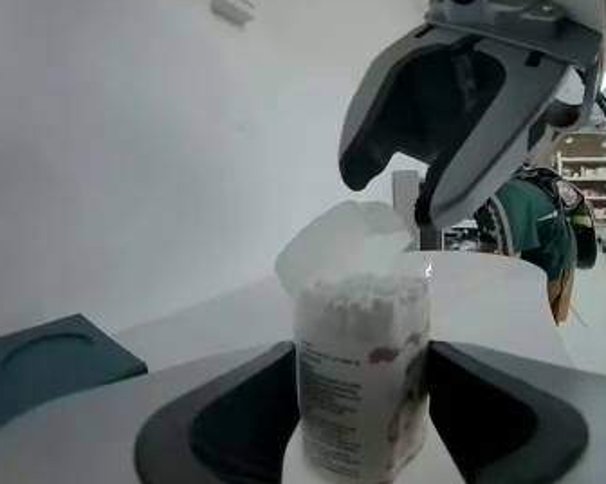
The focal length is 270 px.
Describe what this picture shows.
A gripper holds an open container of white-tipped swabs over a white table, with another gripper above it and a person in a green shirt in the background.
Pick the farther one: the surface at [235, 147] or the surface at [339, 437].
The surface at [235, 147]
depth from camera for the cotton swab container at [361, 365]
0.076 metres
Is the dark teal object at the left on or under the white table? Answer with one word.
On
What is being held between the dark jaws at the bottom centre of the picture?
A container of cotton swabs
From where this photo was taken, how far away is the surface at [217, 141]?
0.478 metres
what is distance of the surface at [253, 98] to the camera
0.531 metres
